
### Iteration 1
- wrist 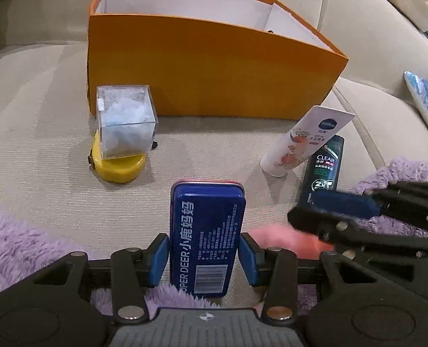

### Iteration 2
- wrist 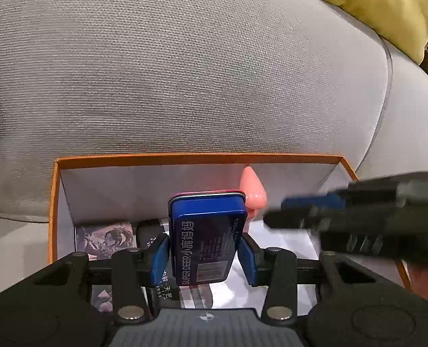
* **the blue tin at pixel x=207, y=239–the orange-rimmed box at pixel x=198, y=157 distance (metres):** 0.079
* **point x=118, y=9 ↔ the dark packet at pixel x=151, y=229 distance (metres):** 0.195
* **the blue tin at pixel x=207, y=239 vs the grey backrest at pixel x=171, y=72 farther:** grey backrest
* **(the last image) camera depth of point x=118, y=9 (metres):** 0.155
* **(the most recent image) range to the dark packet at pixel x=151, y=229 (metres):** 0.230
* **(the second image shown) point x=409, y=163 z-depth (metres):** 0.492
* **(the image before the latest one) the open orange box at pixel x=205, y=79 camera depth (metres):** 0.243
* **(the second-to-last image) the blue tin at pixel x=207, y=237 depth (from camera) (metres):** 0.130
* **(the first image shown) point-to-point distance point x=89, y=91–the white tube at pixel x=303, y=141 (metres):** 0.207
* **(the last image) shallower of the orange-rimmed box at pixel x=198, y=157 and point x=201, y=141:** orange-rimmed box at pixel x=198, y=157
